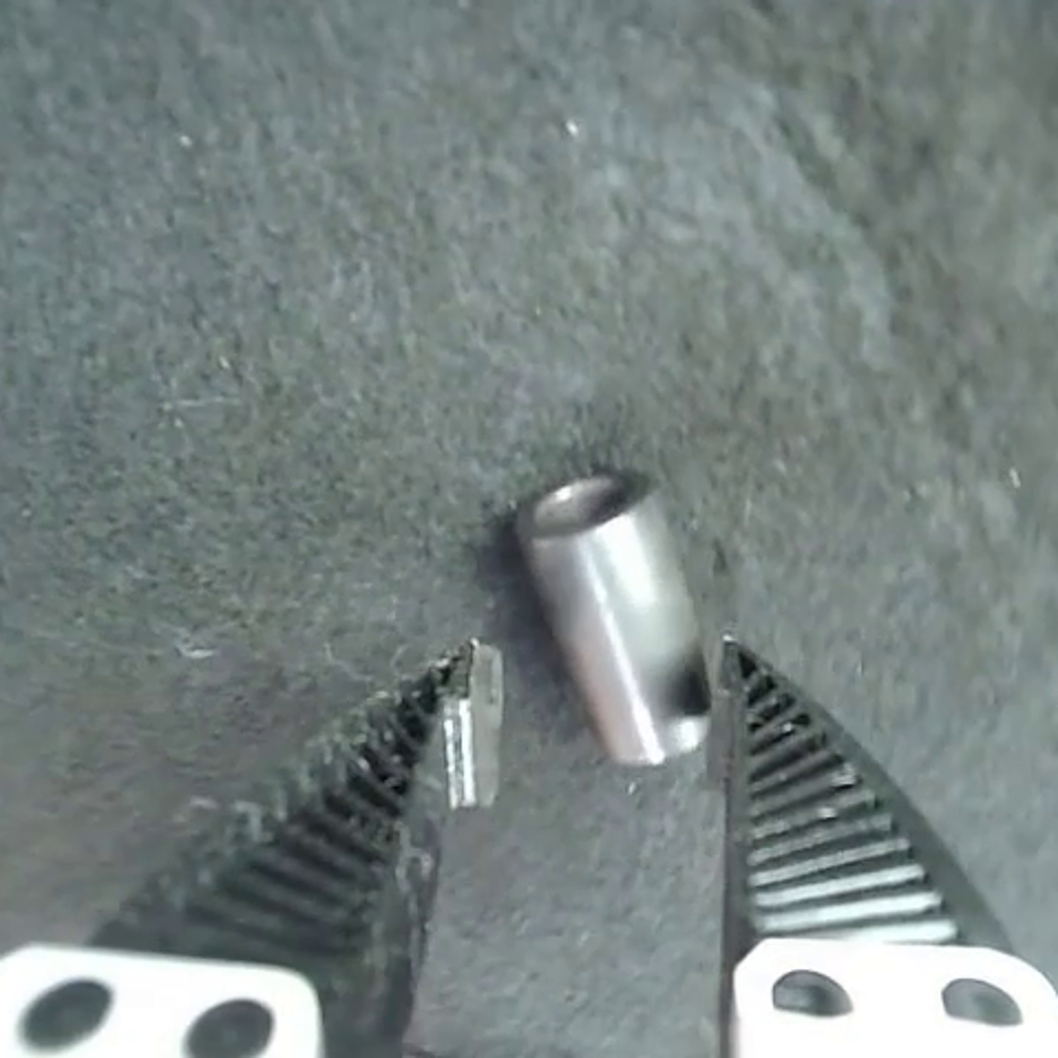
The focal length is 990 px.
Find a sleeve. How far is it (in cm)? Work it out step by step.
Pixel: (615, 617)
Edges: (575, 480), (675, 756)
Size in pixels = sqrt((675 - 575)**2 + (756 - 480)**2) = 294 px
Real size ~ 3.8 cm
Distance from the camera = focal length * real size / size in pixels = 990 * 3.8 / 294 = 12.8 cm
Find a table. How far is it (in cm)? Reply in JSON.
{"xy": [171, 266], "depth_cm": 12.0}
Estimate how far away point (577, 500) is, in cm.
12.8
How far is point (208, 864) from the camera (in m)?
0.09
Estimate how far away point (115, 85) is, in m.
0.11
